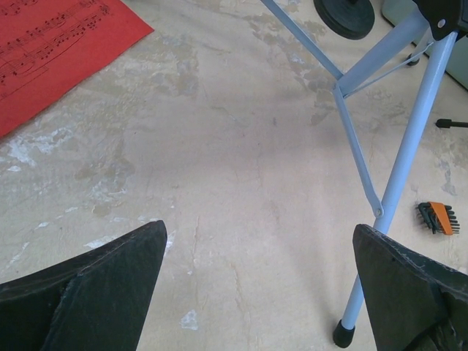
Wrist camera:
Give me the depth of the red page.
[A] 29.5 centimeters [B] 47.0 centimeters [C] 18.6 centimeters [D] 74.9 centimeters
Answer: [A] 29.5 centimeters
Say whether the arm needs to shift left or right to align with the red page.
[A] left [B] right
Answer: [A] left
